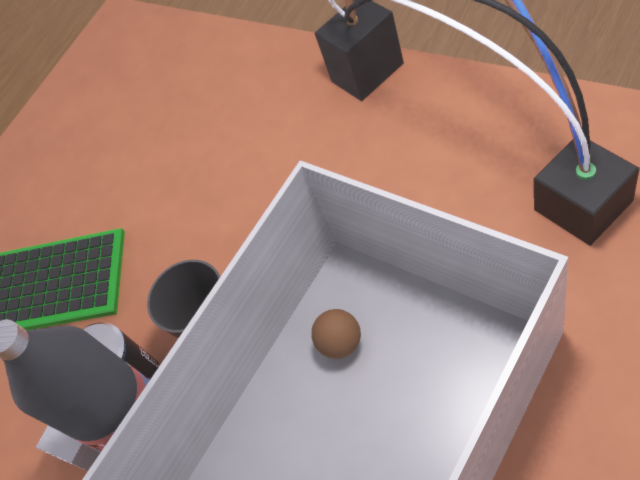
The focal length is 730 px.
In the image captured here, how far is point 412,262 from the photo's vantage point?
0.856m

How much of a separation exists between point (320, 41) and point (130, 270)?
0.406m

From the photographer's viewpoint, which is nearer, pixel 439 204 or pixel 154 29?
pixel 439 204

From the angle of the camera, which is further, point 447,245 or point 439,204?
point 439,204

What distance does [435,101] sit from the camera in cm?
101.4

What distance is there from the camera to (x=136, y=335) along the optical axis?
945 mm

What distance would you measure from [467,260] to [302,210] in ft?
0.633

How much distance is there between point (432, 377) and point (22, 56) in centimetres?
204.7

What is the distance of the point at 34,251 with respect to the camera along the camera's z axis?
1.040 meters

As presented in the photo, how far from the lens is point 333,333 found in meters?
0.811

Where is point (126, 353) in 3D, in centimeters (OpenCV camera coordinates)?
(-21.5, 12.6, 81.7)

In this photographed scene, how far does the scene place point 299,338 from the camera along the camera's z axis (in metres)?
0.880

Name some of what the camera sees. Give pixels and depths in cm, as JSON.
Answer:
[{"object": "ball", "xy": [336, 333], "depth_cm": 81.1}]

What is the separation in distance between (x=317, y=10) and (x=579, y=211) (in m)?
1.496

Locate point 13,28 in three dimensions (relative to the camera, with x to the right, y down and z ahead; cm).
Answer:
(-103.2, -71.2, 246.9)

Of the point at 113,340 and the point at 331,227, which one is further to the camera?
the point at 331,227

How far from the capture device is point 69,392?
64.1 cm

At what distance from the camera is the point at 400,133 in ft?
3.285
